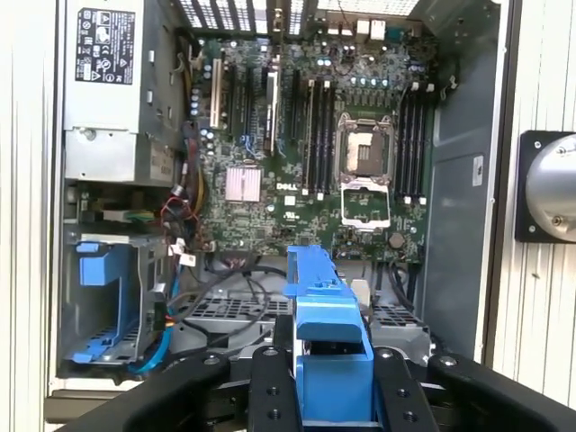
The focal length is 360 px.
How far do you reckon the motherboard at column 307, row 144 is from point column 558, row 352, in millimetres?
485mm

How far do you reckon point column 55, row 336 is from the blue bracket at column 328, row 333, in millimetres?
317mm

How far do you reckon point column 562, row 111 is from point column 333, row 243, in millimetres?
390mm

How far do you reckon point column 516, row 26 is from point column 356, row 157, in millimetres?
214mm

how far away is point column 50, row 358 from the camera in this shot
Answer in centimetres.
32.1cm

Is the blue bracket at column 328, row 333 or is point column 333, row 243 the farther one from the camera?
point column 333, row 243

